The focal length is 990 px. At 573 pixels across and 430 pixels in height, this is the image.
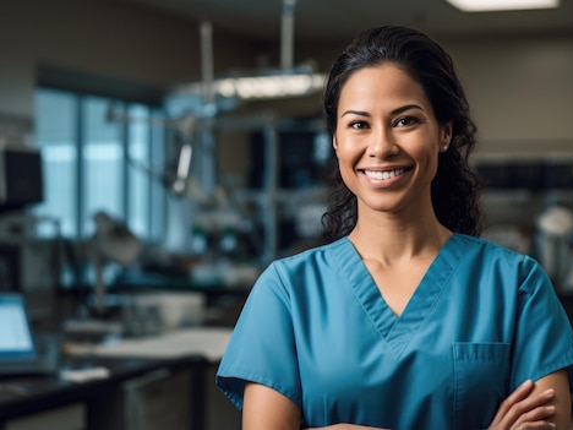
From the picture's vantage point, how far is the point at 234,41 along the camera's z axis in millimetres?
8501

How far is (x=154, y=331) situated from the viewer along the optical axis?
13.6 ft

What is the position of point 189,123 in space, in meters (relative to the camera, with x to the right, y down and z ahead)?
(-0.40, -0.38, 4.12)

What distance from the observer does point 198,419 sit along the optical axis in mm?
3754

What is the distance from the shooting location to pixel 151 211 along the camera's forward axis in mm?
7656

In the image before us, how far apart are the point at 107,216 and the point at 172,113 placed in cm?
387

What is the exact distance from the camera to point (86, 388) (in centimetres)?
302

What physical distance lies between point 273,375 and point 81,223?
5.55 meters

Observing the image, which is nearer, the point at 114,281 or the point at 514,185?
the point at 114,281

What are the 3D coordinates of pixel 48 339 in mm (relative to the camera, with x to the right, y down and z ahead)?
(-928, 487, 3892)

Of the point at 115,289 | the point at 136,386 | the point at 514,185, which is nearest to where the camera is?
the point at 136,386

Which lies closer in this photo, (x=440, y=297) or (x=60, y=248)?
(x=440, y=297)

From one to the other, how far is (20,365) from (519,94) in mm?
6009

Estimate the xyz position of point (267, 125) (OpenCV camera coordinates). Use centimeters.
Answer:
(-11, -51, 564)

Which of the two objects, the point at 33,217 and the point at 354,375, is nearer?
the point at 354,375

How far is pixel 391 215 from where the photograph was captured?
1.34 m

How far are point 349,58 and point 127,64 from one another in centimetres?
588

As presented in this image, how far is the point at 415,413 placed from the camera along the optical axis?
4.15 feet

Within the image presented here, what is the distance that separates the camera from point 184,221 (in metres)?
7.90

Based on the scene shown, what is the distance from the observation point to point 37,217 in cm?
410

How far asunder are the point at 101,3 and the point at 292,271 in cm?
573

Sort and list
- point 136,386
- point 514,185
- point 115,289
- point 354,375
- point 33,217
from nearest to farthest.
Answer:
point 354,375
point 136,386
point 33,217
point 115,289
point 514,185

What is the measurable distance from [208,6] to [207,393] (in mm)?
3915
